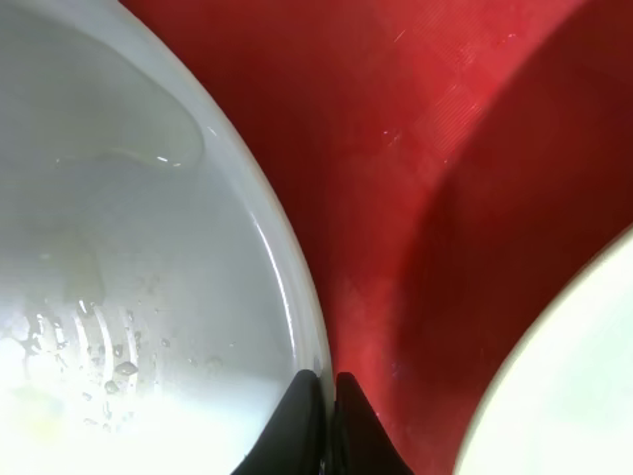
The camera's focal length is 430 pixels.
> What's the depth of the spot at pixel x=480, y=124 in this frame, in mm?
81
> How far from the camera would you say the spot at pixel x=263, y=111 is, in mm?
89
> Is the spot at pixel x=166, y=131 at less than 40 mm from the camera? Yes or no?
No.
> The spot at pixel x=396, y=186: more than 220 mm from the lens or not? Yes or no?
No.
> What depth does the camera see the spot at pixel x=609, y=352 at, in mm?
78
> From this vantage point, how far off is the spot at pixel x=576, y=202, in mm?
81
